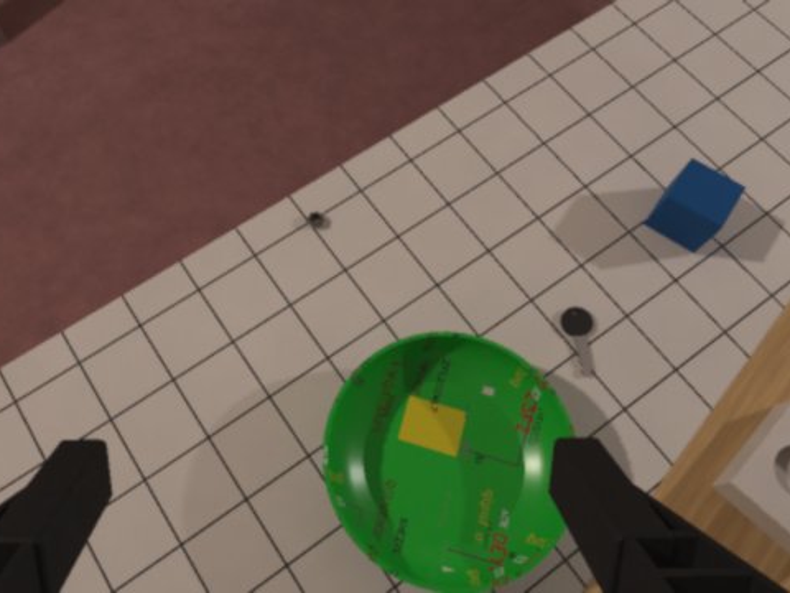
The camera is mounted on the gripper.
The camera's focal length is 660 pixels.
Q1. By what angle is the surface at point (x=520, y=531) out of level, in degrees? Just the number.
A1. 37

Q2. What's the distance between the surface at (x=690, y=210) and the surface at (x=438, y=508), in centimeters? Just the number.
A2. 23.5

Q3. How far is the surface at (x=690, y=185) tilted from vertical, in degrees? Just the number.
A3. 89

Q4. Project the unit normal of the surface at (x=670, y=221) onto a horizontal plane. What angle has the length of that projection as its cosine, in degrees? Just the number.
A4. 0

